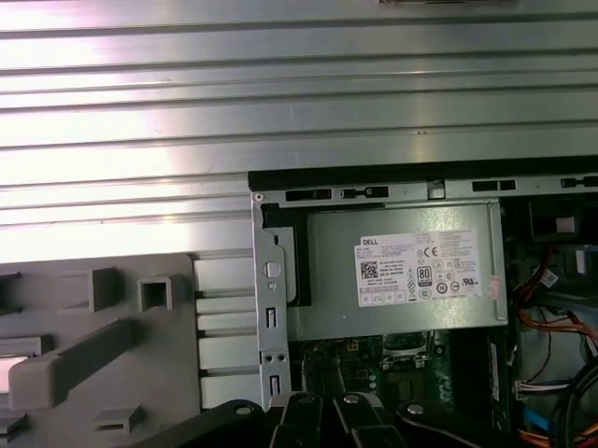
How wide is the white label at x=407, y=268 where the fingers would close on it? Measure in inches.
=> 1.6
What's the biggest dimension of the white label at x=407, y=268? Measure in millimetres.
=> 77
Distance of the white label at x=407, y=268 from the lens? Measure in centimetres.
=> 22.6
